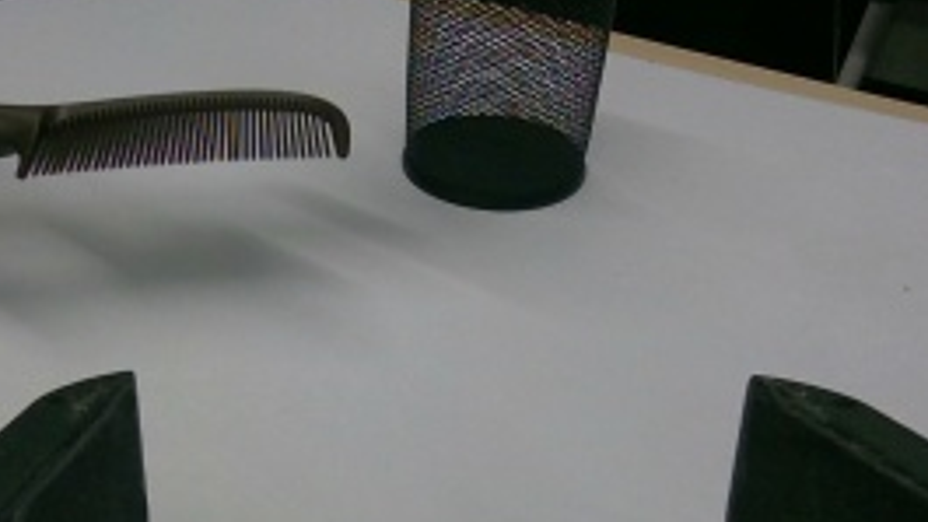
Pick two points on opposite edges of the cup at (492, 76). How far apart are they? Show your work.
Real size ≈ 7.7 cm
Edges: (407, 73), (599, 80)
Size in pixels = √((599 - 407)² + (80 - 73)²) = 192 px
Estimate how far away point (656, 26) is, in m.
1.845
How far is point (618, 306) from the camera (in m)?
0.273
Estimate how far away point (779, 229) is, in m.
0.312
